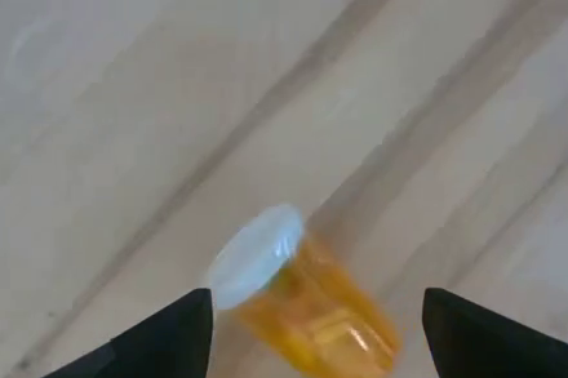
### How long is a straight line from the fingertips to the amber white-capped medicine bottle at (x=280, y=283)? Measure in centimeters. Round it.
3

